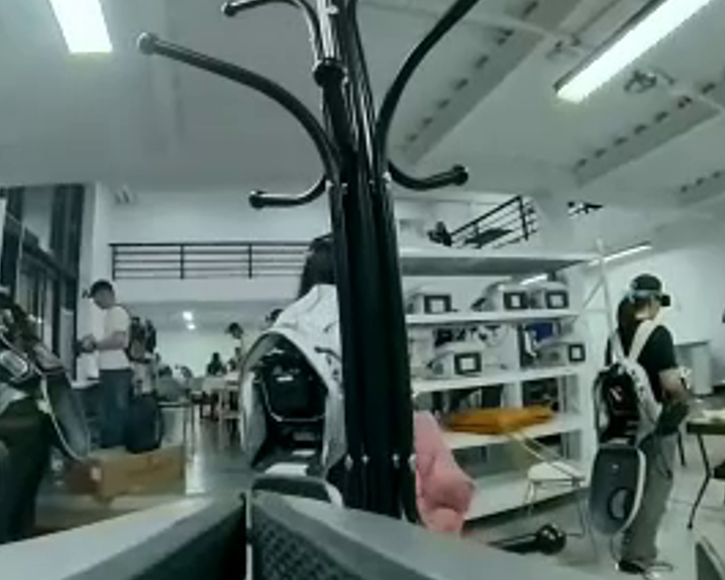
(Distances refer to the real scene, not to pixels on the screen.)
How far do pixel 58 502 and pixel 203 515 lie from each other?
3.150 metres

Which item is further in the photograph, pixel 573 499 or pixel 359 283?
pixel 573 499

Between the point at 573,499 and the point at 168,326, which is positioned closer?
the point at 573,499

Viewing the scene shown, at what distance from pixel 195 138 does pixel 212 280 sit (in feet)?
5.249

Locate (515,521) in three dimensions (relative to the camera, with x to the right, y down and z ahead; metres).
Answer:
(1.100, 1.536, 2.644)

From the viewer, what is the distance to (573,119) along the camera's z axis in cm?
311.1

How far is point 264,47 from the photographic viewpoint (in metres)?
2.063

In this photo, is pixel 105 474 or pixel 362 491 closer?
pixel 362 491

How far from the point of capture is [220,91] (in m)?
2.334

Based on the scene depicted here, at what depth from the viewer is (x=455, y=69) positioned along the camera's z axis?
2507 millimetres

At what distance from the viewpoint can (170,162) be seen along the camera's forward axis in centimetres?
275.1

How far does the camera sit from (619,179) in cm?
393.0

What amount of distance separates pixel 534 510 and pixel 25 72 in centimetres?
434.1

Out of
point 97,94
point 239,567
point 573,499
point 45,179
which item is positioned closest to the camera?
point 239,567

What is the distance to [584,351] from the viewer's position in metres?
3.446

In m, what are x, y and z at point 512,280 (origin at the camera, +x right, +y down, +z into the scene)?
(1.245, -0.078, 3.473)

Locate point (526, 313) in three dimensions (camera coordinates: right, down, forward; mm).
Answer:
(1222, 168, 3113)

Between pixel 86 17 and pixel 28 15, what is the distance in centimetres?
63.8

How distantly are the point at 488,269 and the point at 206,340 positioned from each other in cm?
271.9

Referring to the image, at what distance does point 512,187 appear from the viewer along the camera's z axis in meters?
3.883

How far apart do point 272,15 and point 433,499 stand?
2.518 m

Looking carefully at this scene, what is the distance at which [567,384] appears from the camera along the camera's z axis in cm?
378.4

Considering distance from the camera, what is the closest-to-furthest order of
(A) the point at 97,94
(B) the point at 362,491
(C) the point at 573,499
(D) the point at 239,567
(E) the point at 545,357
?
(D) the point at 239,567
(B) the point at 362,491
(A) the point at 97,94
(C) the point at 573,499
(E) the point at 545,357
